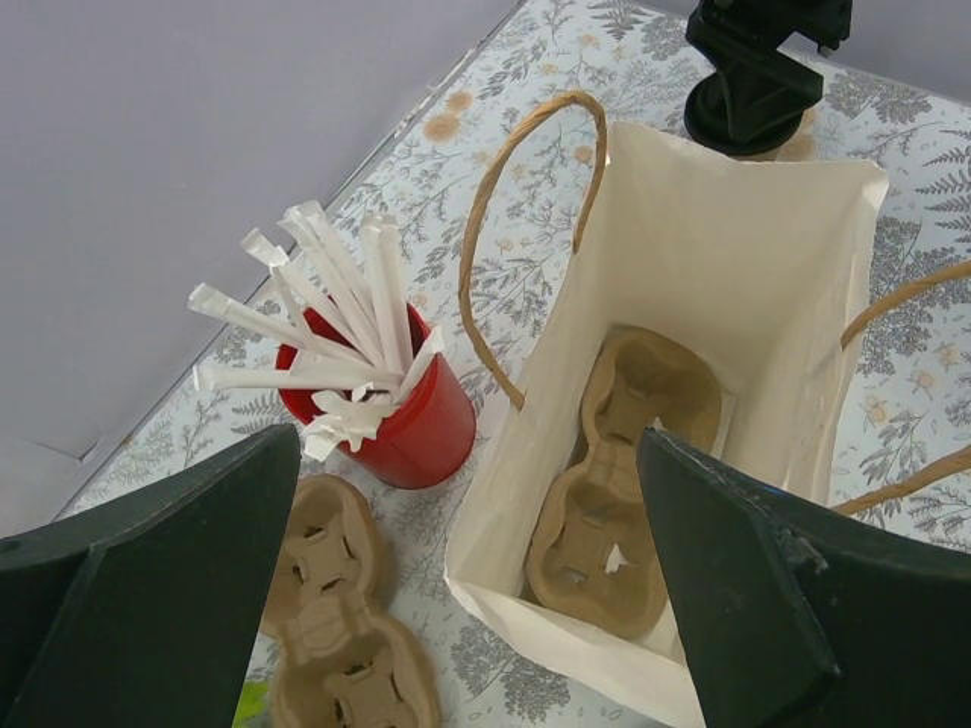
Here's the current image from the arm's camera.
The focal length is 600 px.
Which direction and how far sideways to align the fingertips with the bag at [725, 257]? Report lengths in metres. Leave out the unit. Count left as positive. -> -0.13
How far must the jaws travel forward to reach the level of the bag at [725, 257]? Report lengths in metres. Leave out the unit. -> 0.16
